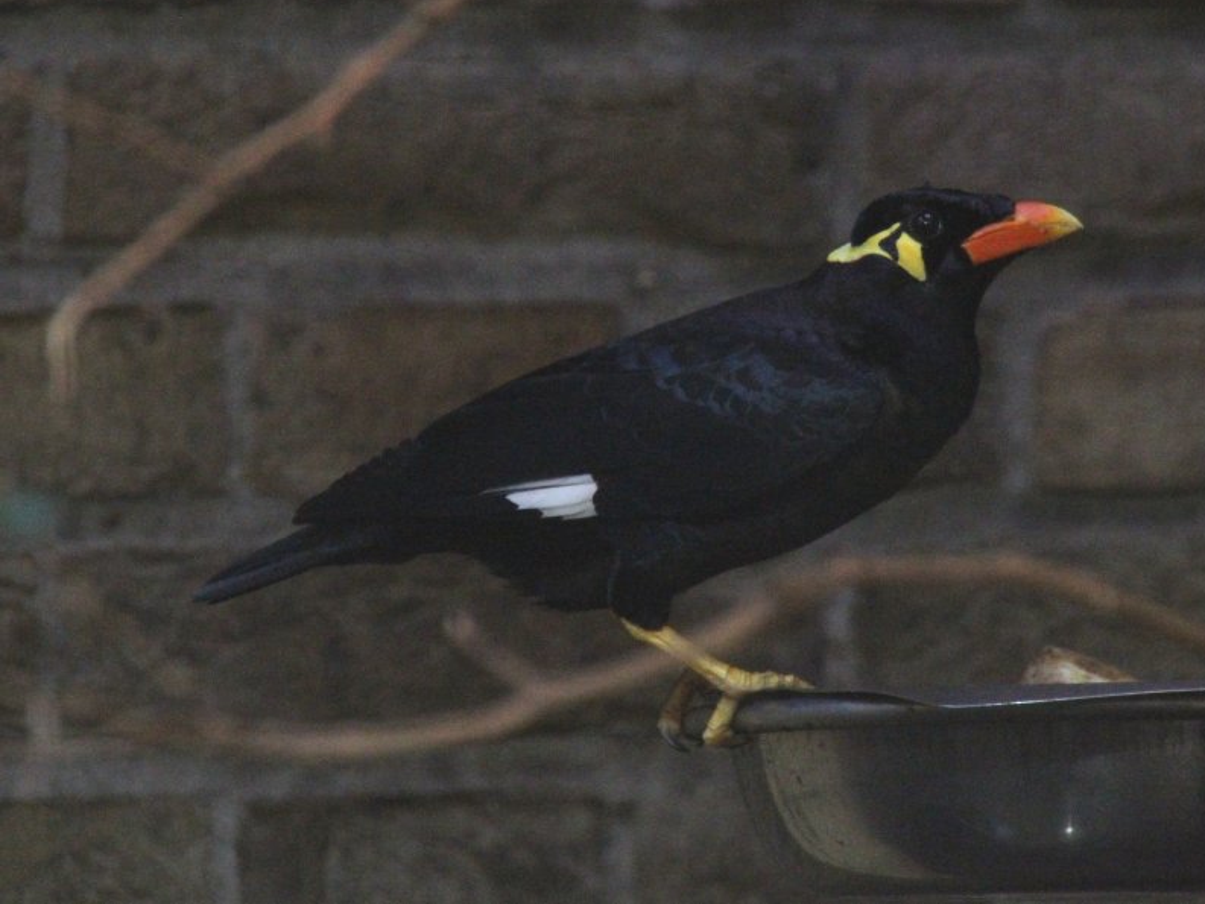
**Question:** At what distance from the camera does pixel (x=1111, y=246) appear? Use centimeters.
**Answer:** about 99.5 cm

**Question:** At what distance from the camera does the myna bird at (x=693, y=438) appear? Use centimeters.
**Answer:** about 91.2 cm

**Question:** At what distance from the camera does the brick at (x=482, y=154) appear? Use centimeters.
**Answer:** about 98.9 cm

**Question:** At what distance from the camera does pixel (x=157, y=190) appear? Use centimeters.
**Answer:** about 98.8 cm

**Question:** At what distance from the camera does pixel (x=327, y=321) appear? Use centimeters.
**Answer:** about 98.1 cm

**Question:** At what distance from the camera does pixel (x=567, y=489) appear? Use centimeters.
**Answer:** about 90.4 cm

